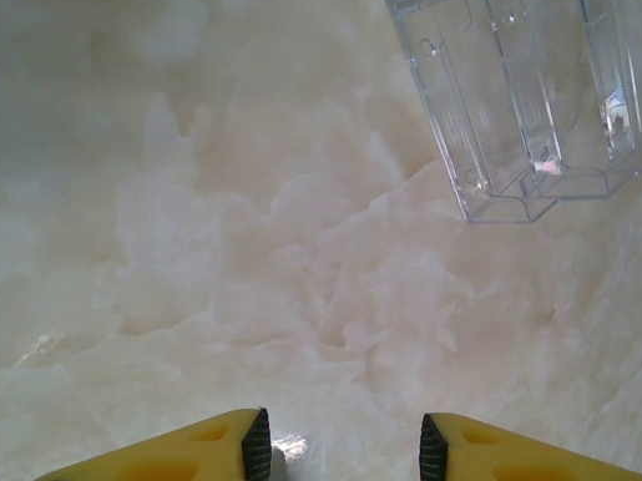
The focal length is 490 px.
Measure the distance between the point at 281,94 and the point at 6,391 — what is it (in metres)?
0.12

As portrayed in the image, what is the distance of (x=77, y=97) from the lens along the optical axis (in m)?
0.14

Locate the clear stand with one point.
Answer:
(536, 90)

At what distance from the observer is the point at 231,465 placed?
0.07 m

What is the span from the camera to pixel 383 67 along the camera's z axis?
0.19m

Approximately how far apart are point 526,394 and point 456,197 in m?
0.14

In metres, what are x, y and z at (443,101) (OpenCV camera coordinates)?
(0.053, -0.061, 0.213)

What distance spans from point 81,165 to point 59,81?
0.02m

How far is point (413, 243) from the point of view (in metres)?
0.21

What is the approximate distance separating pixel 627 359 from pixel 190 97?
0.35m

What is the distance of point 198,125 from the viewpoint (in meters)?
0.16

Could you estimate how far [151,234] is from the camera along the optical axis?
15.3 centimetres

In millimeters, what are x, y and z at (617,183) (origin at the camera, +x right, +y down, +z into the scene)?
(191, -37, 307)

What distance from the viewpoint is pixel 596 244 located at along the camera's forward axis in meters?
0.30

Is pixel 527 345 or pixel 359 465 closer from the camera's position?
pixel 359 465

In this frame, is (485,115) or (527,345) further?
(527,345)

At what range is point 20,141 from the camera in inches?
5.21

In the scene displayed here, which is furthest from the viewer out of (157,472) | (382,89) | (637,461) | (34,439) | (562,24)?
(637,461)
